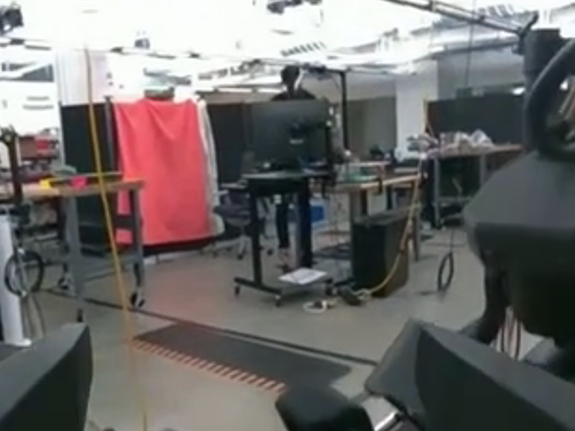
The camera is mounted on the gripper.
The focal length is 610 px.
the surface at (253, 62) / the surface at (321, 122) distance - 1.24 m.
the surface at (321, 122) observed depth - 4.54 m.
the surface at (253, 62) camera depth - 5.43 m.
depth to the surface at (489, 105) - 5.41 m.
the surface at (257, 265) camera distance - 4.69 m.
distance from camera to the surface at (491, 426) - 0.09 m.
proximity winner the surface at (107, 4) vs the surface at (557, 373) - The surface at (557, 373).
